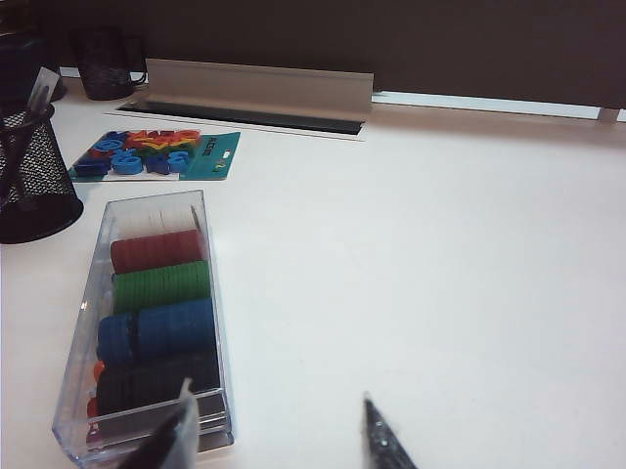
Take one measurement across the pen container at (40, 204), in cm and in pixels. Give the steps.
Actual size ≈ 10.4 cm
Edge pixels: (41, 115), (41, 237)
Size in pixels = 237 - 115 = 122 px
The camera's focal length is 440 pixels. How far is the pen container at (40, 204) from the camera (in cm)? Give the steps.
Distance from the camera = focal length × actual size / size in pixels = 440 × 10.4 / 122 = 37.5 cm
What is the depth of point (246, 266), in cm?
35.2
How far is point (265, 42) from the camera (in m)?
0.673
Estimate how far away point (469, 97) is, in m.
0.636
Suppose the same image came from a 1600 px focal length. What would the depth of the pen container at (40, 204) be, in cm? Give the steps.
Distance from the camera = focal length × actual size / size in pixels = 1600 × 10.4 / 122 = 136.4 cm
